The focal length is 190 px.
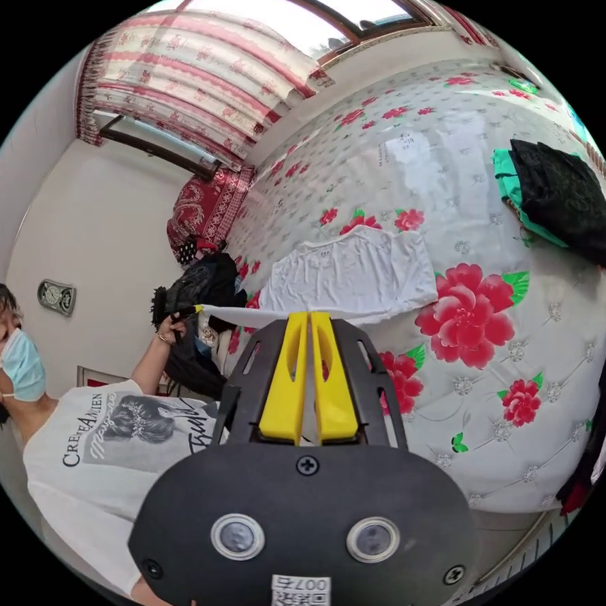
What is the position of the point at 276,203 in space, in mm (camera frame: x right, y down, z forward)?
(-159, -618, 1111)

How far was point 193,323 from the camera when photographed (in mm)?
912

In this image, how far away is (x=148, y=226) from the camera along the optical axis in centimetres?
164.4

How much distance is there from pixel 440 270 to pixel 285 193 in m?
1.013

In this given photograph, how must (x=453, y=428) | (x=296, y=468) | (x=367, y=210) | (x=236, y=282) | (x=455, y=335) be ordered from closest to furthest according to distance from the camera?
(x=296, y=468) < (x=453, y=428) < (x=455, y=335) < (x=367, y=210) < (x=236, y=282)

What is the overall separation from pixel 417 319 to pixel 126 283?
2.423 meters

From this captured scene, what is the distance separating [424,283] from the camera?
0.370 m

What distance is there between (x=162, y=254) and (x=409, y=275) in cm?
232.7

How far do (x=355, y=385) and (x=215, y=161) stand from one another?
2.378 meters

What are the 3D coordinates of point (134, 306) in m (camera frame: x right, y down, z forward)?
(-1.799, -0.008, 1.578)

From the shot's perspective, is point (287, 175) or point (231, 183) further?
point (231, 183)

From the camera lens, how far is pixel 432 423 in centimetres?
26.3

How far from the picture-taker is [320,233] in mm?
696

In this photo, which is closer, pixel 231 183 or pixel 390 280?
pixel 390 280

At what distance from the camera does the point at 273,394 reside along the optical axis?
0.068 metres

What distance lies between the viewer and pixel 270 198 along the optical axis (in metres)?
1.234

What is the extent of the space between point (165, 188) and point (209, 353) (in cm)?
211.8

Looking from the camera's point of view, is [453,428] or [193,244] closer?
[453,428]

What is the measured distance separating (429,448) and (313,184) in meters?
1.083

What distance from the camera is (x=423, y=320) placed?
35.3 cm

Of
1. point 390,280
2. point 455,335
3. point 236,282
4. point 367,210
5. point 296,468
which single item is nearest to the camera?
point 296,468

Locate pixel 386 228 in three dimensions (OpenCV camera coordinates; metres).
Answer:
(0.233, -0.211, 0.493)

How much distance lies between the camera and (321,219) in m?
0.721
